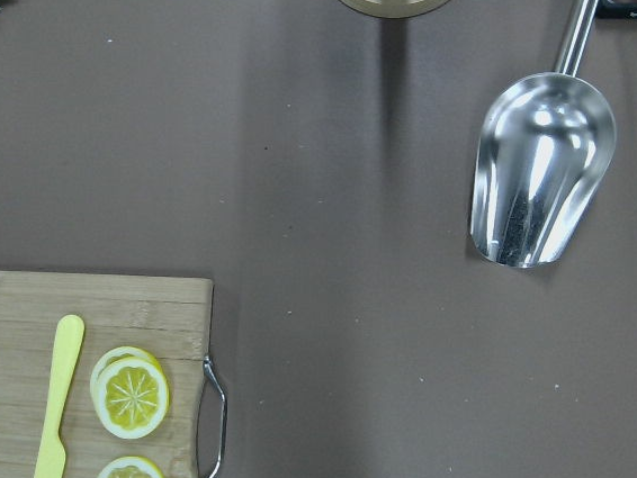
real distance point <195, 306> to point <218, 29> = 9.9 inches
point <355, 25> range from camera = 18.2 inches
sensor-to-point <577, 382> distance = 15.6 inches
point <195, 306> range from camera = 16.6 inches
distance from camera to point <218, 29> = 18.8 inches
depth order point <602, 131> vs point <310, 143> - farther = point <310, 143>
